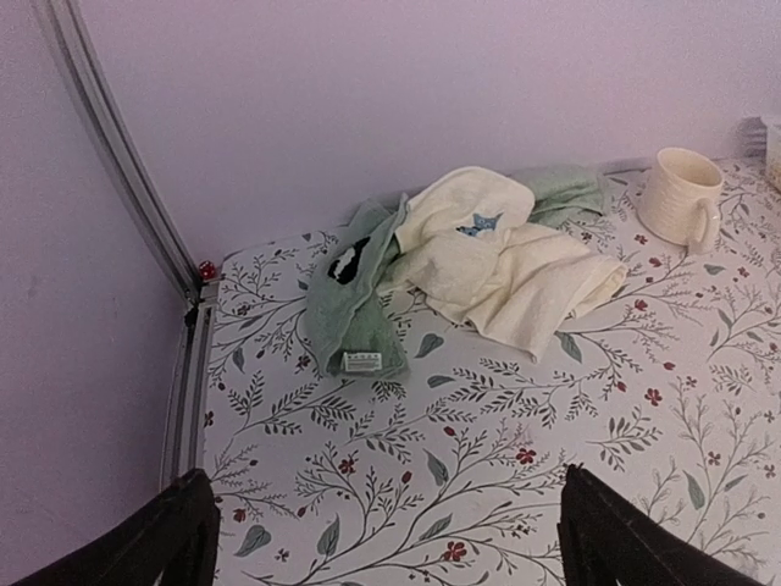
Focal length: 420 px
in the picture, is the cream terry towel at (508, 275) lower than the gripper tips no
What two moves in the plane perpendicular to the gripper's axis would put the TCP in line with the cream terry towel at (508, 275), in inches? right: 4.7 / down: 3.0
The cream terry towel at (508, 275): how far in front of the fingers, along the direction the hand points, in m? 0.306
